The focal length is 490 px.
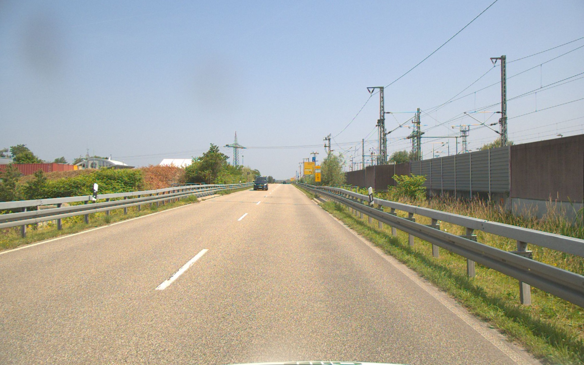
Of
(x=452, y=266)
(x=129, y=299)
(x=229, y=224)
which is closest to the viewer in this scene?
(x=129, y=299)

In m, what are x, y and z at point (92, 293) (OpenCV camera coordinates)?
(-2.76, 1.47, 6.65)

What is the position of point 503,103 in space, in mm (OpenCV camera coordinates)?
(21049, -7376, 50055)

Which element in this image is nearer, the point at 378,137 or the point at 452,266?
the point at 452,266

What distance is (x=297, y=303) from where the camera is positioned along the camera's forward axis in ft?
20.6

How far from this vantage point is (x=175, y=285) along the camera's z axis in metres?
7.24

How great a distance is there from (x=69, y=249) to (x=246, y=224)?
7.26 meters

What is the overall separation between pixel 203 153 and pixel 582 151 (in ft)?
145

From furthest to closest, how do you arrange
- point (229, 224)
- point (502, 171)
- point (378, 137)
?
point (378, 137)
point (502, 171)
point (229, 224)

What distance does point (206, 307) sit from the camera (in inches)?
238

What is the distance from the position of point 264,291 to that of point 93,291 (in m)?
2.36

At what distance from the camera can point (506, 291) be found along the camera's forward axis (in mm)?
7164

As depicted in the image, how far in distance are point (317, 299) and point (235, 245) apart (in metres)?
5.58

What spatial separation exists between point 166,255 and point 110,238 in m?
3.30

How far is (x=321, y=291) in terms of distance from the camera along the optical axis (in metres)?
6.90

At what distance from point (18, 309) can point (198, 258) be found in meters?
4.12

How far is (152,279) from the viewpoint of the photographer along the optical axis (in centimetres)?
754

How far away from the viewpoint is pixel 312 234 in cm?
1427

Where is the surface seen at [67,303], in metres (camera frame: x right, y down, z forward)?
(-2.85, 1.46, 6.09)

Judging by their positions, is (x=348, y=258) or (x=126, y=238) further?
(x=126, y=238)

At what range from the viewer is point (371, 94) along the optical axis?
164 feet

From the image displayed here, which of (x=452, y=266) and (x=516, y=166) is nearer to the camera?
(x=452, y=266)

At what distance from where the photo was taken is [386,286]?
7.26 metres
